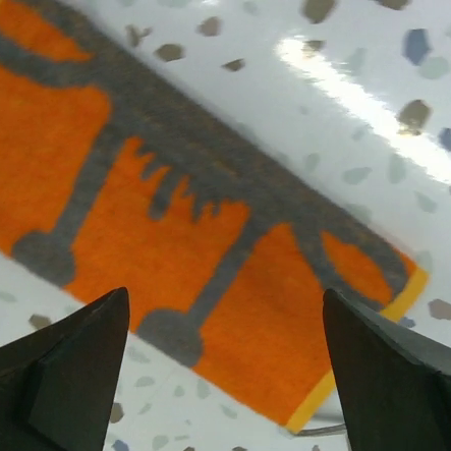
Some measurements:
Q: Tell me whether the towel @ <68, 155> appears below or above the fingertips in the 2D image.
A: above
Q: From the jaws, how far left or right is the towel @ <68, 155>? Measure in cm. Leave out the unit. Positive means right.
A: -8.0
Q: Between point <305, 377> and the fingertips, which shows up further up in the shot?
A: the fingertips
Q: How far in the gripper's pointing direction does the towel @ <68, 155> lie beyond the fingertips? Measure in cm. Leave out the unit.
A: 8.5
